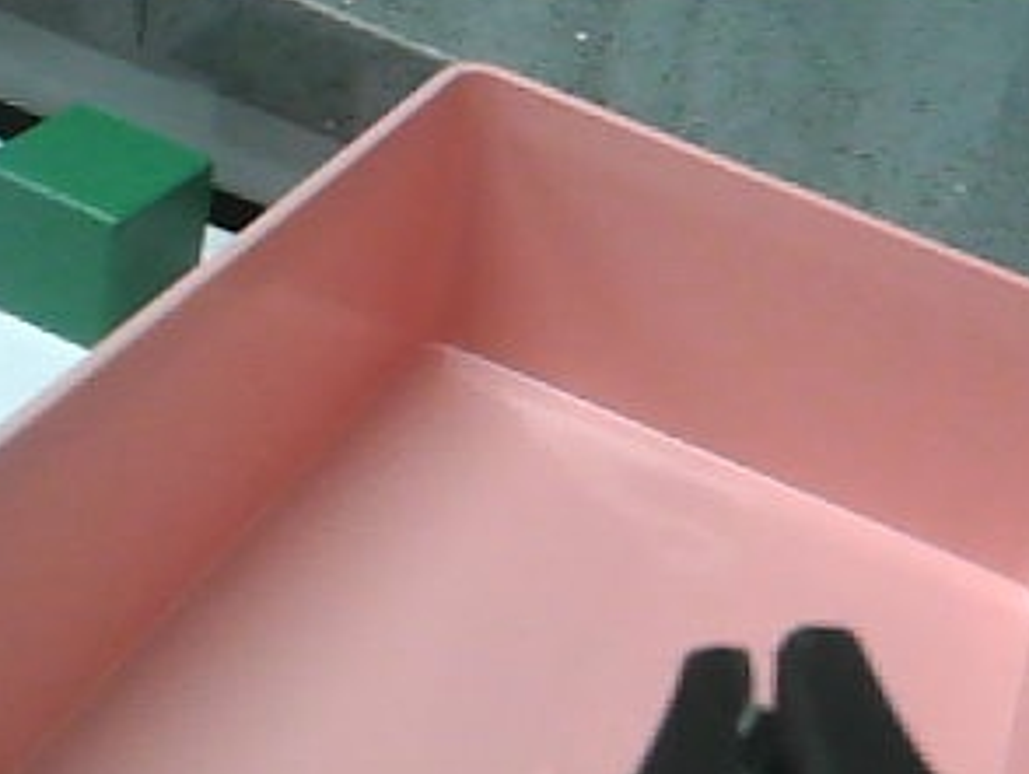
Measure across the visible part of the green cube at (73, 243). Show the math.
Actual size ≈ 6.9 cm
Edges: (40, 327), (123, 119)
Size in the image = √((123 - 40)² + (327 - 119)²) = 224 px
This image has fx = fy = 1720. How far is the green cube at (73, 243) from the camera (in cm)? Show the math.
Depth = focal length × actual size / size in the image = 1720 × 6.9 / 224 = 53.0 cm
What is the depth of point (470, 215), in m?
0.54
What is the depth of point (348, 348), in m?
0.50
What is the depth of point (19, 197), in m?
0.51
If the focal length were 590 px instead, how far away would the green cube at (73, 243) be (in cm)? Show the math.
Depth = focal length × actual size / size in the image = 590 × 6.9 / 224 = 18.2 cm
